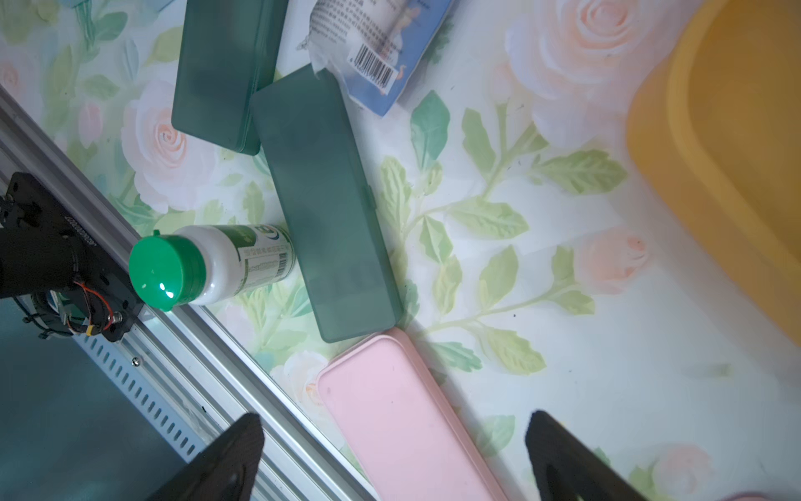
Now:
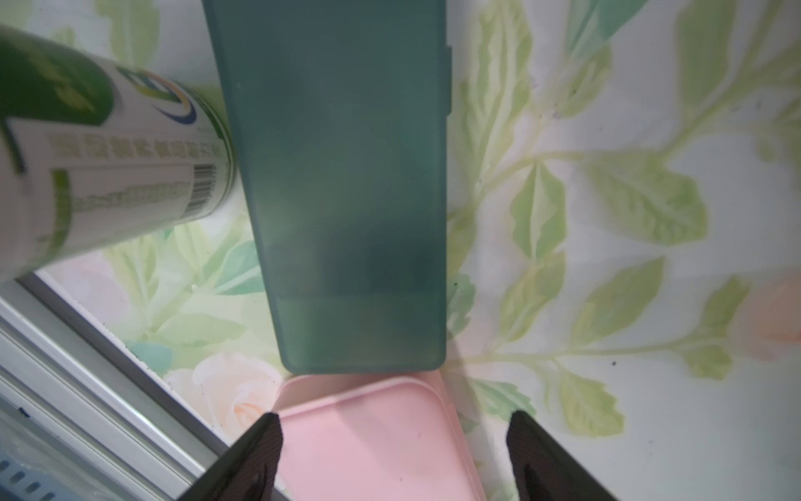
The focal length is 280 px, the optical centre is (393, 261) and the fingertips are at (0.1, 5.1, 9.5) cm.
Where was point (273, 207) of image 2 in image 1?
[310, 262]
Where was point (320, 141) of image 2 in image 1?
[324, 232]
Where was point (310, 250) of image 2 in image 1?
[327, 279]
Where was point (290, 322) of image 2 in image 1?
[323, 316]
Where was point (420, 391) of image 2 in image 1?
[390, 342]
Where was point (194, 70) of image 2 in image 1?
[276, 217]
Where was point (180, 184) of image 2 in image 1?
[275, 261]
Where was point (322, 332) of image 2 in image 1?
[338, 318]
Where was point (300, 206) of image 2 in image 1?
[320, 260]
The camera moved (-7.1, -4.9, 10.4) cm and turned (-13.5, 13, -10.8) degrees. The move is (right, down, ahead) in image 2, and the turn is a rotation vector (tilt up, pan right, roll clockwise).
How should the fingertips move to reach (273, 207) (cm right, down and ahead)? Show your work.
Same point in image 1: (310, 262)
Lens distortion: small, but non-square pixels can throw off triangulation
Depth by eye ≈ 10.0 cm
Right of the camera = (x - centre x) × depth / focal length = (273 - 393) × 10.0 / 280 = -4.3 cm
Down from the camera = (y - centre y) × depth / focal length = (207 - 261) × 10.0 / 280 = -1.9 cm
Offset = (right, down, depth) - fingertips = (-4.3, -1.9, 10.0) - (0.1, 5.1, 9.5) = (-4.4, -7.0, 0.5) cm
Between the fingers? no
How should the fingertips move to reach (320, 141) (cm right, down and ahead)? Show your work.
Same point in image 1: (324, 232)
Lens distortion: small
With the camera's turn undone = (324, 232) rotated by (13.5, -13, 10.8) degrees = (259, 135)
Shift in x = 259 - 320 = -61 px
Pixels from centre = 259 - 393 = -134 px
Depth = (focal length × move right - pixels from centre × move ahead) / shift = (280 × (-7.1) - (-134) × 10.4) / (-61) = (-1988 - (-1393.6)) / (-61) = -594.4 / (-61) = 9.7 cm
Right of the camera ≈ -2.6 cm
Down from the camera ≈ -3.8 cm
Offset = (right, down, depth) - fingertips = (-2.6, -3.8, 9.7) - (0.1, 5.1, 9.5) = (-2.7, -8.9, 0.2) cm
Between the fingers? no
